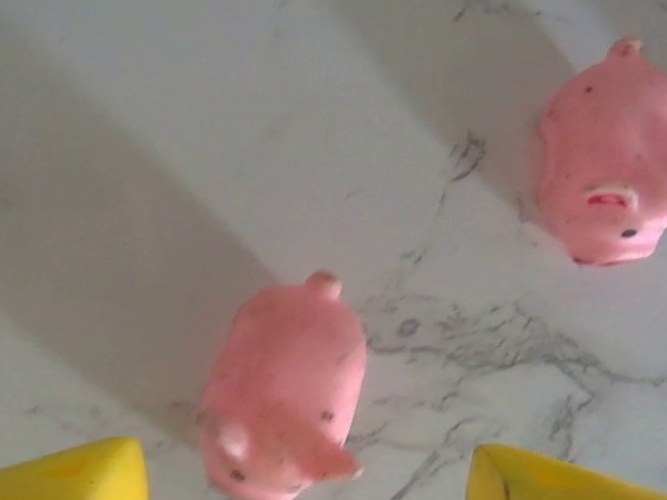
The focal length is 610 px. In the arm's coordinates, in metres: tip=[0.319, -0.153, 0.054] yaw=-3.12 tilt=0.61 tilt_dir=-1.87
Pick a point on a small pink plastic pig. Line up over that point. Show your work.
Small pink plastic pig: at (283, 409)
Going straight down, the gripper lands at: (290, 450)
Offset right in the picture ≈ -0.002 m
Offset up in the picture ≈ 0.007 m
Picture right, in the arm's axes = (cos(yaw), sin(yaw)) = (cos(-3.12), sin(-3.12)) = (-1.000, -0.022)
Picture up, in the arm's axes = (-sin(yaw), cos(yaw)) = (0.022, -1.000)
Move = offset right × picture right + offset up × picture up = -0.002 × (-1.000, -0.022) + 0.007 × (0.022, -1.000) = (0.002, -0.007) m
New position = tip + move = (0.319, -0.153) + (0.002, -0.007) = (0.321, -0.160) m
Length of the move = √(0.002² + (-0.007)²) = 0.007 m
Lined up to begin with (within 0.02 m)? 0.007 < 0.02, so yes
